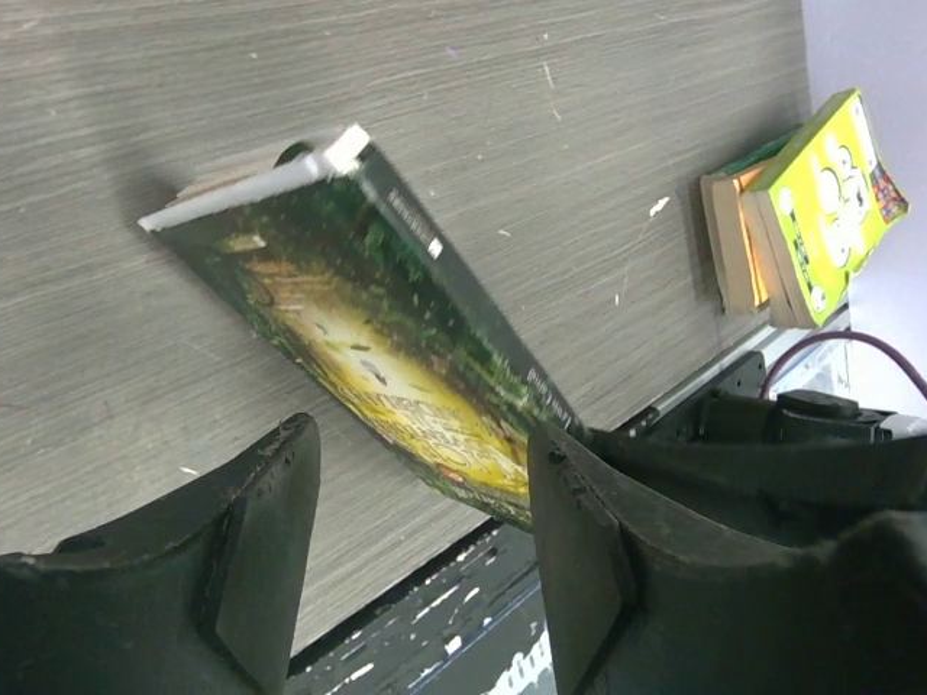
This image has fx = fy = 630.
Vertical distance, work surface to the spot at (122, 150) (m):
0.000
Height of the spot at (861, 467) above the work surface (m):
0.248
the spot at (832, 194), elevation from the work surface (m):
0.070
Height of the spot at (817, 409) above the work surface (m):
0.110
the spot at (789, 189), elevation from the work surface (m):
0.068
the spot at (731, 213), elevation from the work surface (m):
0.036
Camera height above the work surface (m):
0.308
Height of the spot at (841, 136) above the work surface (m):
0.066
